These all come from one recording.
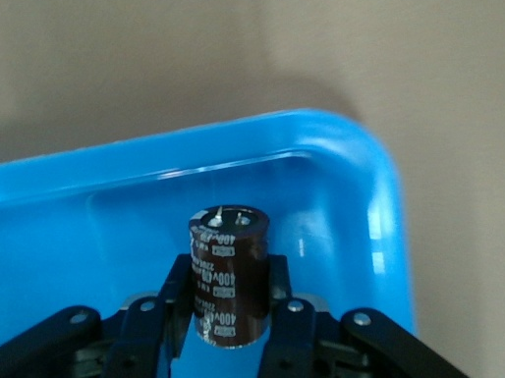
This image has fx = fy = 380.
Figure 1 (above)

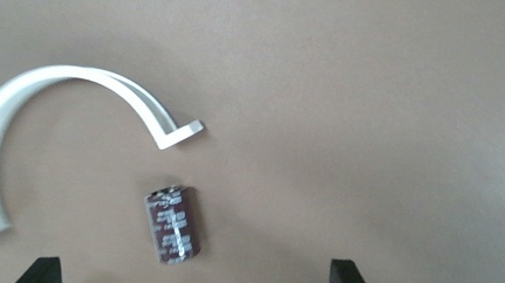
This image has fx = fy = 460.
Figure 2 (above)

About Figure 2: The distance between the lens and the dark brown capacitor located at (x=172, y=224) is 0.30 m.
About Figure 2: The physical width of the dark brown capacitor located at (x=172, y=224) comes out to 0.03 m.
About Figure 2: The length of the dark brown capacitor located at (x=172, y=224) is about 0.05 m.
